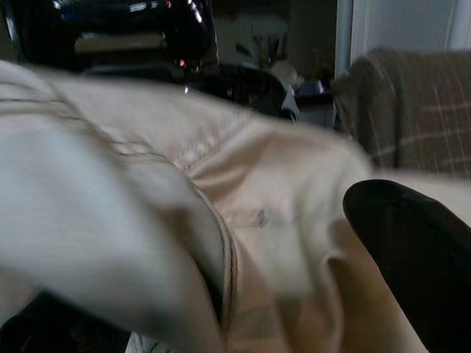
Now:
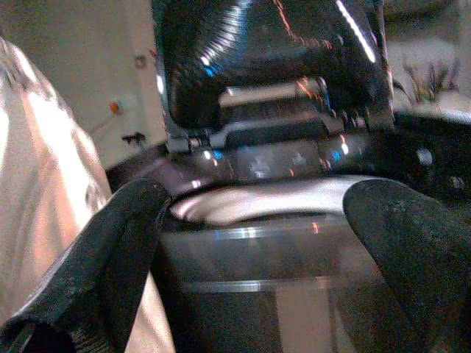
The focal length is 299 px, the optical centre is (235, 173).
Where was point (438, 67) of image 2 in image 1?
[274, 38]
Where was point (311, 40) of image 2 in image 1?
out of view
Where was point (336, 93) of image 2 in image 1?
[175, 45]
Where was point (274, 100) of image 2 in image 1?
[127, 48]
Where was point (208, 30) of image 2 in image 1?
out of view
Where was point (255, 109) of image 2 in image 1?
[109, 55]
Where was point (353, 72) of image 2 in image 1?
[189, 30]
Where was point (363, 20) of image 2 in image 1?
out of view
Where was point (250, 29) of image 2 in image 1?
out of view
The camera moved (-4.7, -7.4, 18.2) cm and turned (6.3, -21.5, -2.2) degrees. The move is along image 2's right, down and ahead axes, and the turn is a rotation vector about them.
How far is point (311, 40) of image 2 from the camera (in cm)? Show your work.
Match in image 1: out of view, so can't triangulate
Depth by eye ≈ 56.7 cm
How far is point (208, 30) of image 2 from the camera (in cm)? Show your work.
Match in image 1: out of view, so can't triangulate
Depth by eye ≈ 59.6 cm
